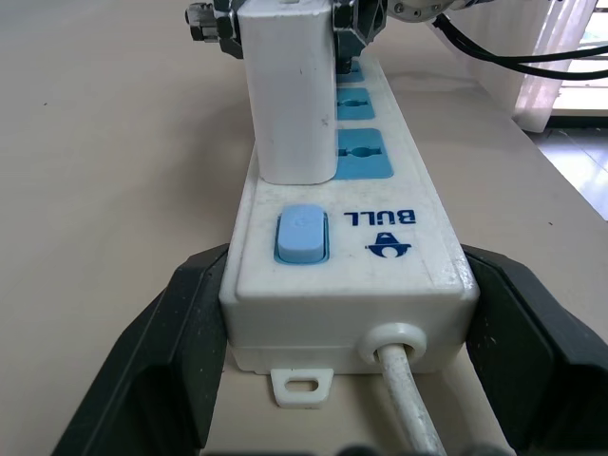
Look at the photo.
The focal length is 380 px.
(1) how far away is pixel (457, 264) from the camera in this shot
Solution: 84mm.
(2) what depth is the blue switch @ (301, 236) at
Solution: 88mm.
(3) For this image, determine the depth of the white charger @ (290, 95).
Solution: 94mm.
